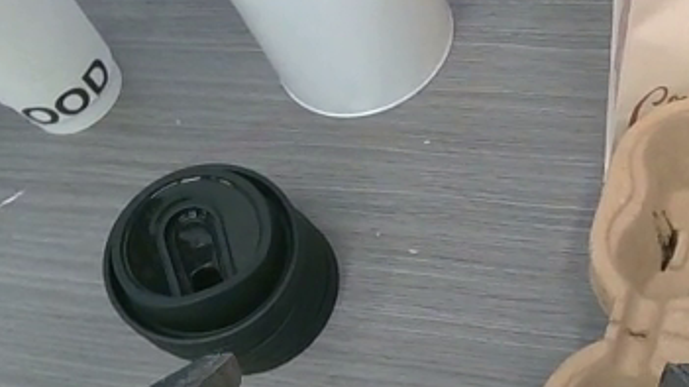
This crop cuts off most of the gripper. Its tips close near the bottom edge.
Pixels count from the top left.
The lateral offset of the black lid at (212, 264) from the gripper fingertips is 10 centimeters to the left.
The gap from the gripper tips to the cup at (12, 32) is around 36 centimeters.
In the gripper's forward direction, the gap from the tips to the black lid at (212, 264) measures 14 centimeters.
